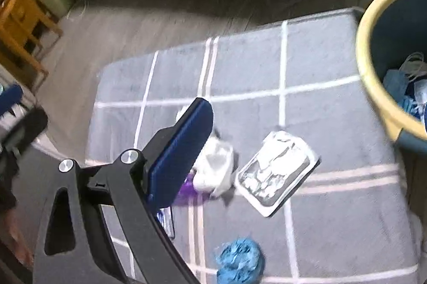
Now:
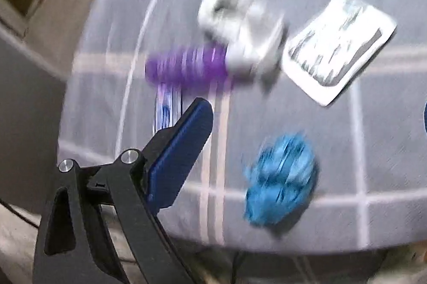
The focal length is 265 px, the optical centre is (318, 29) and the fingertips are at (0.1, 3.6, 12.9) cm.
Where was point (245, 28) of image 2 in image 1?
[205, 158]
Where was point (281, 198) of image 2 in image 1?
[238, 277]
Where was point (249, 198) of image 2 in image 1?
[219, 276]
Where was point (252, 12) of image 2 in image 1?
[208, 148]
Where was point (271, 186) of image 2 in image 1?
[230, 270]
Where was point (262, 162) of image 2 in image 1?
[224, 255]
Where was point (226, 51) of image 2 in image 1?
[193, 179]
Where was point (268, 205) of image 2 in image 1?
[229, 281]
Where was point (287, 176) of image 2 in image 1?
[238, 265]
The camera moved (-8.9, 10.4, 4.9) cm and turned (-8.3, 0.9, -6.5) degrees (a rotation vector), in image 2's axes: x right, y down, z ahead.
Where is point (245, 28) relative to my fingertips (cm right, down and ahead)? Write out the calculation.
Same point in image 1: (205, 158)
Lens distortion: too large to triangulate
Estimated depth ≈ 24.8 cm
Right of the camera ≈ -7.0 cm
Down from the camera ≈ -0.1 cm
Offset = (right, down, depth) - fingertips = (-7.0, -0.1, 24.8) - (0.1, 3.6, 12.9) = (-7.1, -3.7, 11.9) cm
Would closing now pinch that exact spot? no
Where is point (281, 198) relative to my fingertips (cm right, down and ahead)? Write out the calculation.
Same point in image 1: (238, 277)
Lens distortion: too large to triangulate
Estimated depth ≈ 15.9 cm
Right of the camera ≈ -2.6 cm
Down from the camera ≈ 12.1 cm
Offset = (right, down, depth) - fingertips = (-2.6, 12.1, 15.9) - (0.1, 3.6, 12.9) = (-2.7, 8.5, 3.0) cm
Would closing now pinch that exact spot? no
